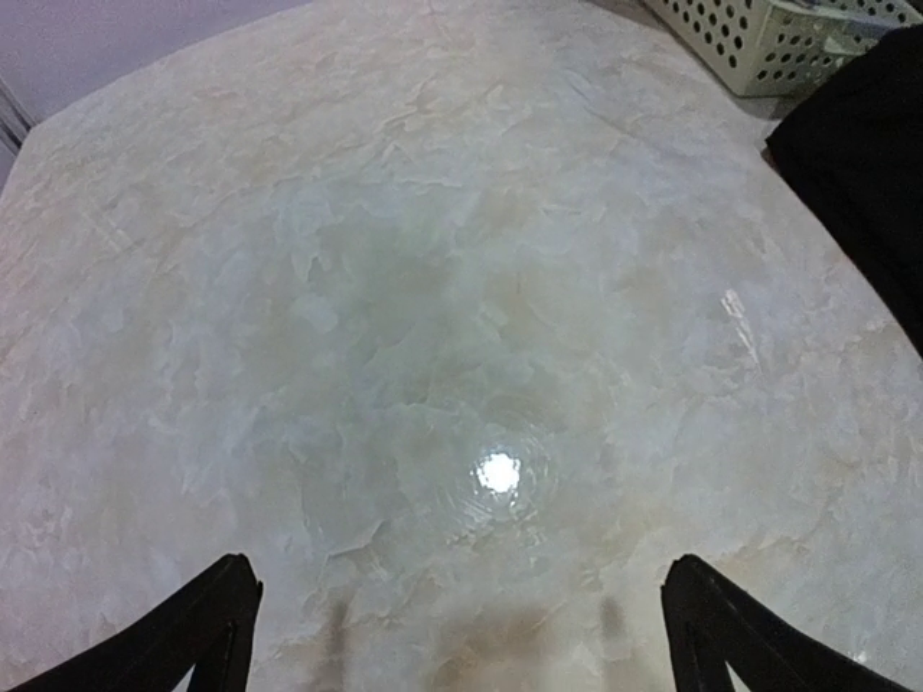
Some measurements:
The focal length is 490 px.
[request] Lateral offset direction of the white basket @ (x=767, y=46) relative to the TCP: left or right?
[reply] Right
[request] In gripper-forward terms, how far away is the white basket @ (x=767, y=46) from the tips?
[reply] 8.5 inches
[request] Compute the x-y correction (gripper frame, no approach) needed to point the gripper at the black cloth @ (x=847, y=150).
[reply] Right by 8.8 inches / up by 3.9 inches
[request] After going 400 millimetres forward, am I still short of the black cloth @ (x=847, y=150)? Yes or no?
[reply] No
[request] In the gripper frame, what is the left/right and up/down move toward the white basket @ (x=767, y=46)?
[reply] Right by 7.5 inches / up by 6.1 inches
